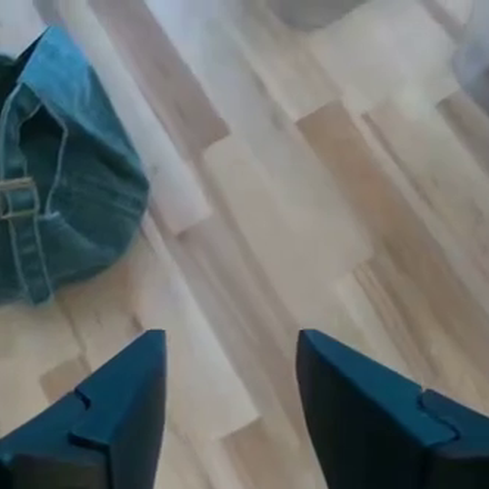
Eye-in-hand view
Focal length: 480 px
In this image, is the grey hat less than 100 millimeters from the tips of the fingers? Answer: No.
